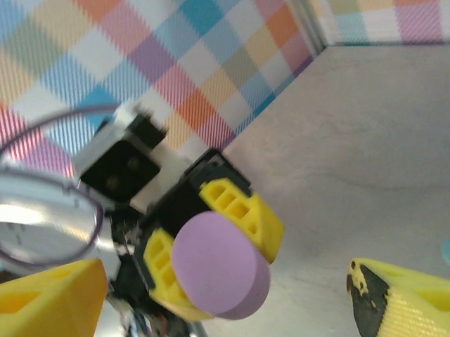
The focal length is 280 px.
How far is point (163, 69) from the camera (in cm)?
69.7
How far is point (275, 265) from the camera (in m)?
0.462
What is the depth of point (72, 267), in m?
0.082
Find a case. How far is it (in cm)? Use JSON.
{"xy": [221, 262], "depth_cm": 13.5}
